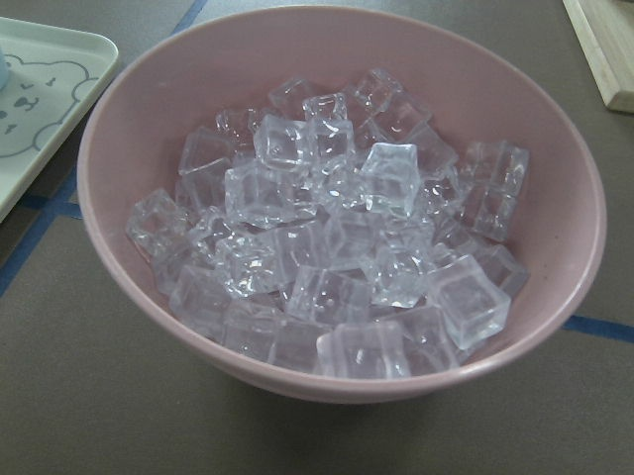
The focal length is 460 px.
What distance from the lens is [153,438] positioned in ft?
0.661

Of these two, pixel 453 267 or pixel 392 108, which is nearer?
pixel 453 267

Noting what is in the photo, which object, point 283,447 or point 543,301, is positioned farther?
point 283,447

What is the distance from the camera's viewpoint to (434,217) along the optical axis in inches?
8.38

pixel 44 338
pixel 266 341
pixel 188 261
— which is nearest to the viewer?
pixel 266 341

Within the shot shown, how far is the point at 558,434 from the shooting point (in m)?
0.216

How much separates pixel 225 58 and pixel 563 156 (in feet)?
0.545

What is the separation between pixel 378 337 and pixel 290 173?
9.4 cm

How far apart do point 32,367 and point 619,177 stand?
37.8cm

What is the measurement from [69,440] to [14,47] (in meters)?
0.307

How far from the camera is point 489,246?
0.209 meters

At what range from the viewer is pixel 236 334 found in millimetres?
160

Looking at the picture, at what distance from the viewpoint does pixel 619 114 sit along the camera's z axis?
36.7 cm

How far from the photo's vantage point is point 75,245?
25.5cm

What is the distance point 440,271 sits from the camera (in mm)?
177

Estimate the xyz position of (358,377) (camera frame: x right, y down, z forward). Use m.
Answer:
(0.013, 0.043, 0.145)

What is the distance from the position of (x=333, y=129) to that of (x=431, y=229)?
0.230ft

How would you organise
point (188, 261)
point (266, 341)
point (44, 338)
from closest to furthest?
point (266, 341)
point (188, 261)
point (44, 338)

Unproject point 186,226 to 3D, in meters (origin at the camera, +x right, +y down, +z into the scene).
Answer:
(-0.055, -0.006, 0.195)

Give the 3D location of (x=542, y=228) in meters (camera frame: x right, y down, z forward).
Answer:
(0.097, -0.005, 0.199)

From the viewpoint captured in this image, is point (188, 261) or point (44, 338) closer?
point (188, 261)

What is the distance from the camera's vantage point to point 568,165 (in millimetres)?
195

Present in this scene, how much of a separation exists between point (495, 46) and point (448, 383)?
372 millimetres
